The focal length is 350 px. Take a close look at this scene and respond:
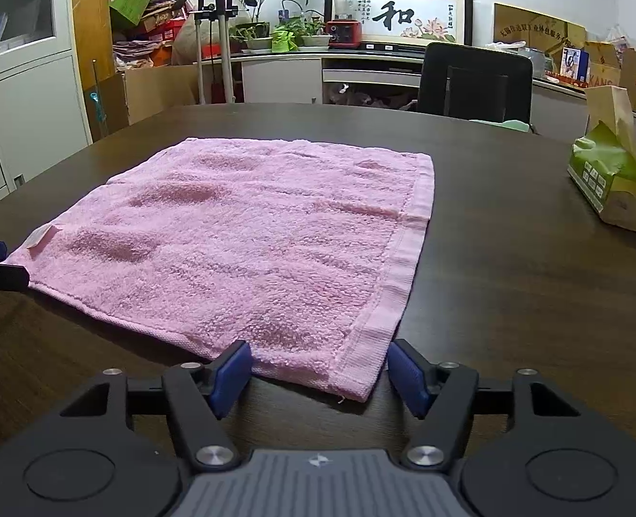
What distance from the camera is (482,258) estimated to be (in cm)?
23.4

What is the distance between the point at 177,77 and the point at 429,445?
6.774 ft

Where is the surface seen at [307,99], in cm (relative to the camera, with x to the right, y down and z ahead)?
(-5.1, -77.6, 162.5)

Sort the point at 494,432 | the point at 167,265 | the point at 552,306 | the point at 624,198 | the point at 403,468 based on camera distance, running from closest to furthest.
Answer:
1. the point at 403,468
2. the point at 494,432
3. the point at 552,306
4. the point at 167,265
5. the point at 624,198

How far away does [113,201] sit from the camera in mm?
318

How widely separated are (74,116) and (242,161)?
4.056ft

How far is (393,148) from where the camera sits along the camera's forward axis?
42.6 cm

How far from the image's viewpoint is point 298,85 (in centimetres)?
159.4

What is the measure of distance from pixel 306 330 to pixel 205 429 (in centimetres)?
11.5

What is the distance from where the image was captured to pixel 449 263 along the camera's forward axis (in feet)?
0.76

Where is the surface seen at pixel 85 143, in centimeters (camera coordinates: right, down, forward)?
(-95.8, -47.9, 119.0)

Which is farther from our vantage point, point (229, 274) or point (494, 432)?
point (229, 274)

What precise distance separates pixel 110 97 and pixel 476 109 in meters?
1.66

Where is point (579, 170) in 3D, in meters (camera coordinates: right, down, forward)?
(0.319, -0.111, 0.341)

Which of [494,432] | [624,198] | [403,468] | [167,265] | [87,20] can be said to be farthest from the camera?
[87,20]

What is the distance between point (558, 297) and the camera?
19.8 centimetres

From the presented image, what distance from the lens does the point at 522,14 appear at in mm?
1463

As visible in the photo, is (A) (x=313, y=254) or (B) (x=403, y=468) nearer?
(B) (x=403, y=468)

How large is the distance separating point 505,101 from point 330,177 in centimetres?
121.9

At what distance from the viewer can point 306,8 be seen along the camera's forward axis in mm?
1802

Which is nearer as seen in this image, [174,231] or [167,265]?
[167,265]

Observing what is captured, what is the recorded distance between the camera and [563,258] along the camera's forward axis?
233 mm

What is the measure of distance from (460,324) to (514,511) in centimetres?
15.3
